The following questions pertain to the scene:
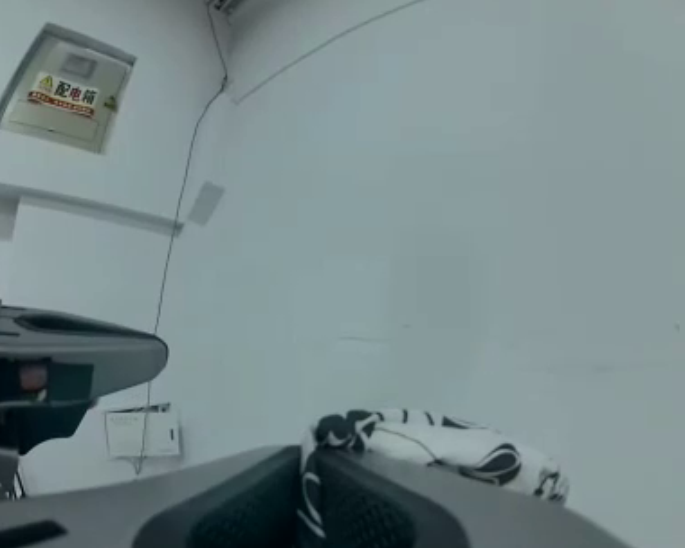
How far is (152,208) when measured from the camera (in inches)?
39.53

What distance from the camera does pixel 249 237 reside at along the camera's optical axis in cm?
102.5

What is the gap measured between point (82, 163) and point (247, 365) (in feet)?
3.47

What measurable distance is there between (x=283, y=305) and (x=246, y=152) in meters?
0.75

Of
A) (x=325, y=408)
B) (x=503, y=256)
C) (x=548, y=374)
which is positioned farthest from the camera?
(x=325, y=408)

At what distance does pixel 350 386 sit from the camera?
703 millimetres

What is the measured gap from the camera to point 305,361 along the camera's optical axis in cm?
79.0

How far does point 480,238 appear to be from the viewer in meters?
0.62

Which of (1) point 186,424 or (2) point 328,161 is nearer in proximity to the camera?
(2) point 328,161

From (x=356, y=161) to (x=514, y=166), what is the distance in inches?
17.42

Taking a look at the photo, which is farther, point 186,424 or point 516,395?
point 186,424

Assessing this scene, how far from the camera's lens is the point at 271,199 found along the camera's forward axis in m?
1.00

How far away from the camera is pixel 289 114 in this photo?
1.04 metres

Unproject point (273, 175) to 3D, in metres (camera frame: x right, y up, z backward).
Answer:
(-0.260, 0.385, -1.018)

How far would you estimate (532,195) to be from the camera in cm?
57.2

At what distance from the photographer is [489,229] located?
0.61 meters

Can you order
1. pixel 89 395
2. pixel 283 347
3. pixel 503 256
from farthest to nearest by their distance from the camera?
1. pixel 283 347
2. pixel 503 256
3. pixel 89 395

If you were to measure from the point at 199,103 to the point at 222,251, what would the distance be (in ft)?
2.82

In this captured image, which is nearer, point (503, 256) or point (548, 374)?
point (548, 374)

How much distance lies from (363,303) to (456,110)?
0.59 m

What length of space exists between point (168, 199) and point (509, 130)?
4.154ft

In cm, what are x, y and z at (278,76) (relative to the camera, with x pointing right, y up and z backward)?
(-26.8, 93.1, -113.1)

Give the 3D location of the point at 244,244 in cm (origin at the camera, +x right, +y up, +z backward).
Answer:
(-38.4, 12.4, -103.6)
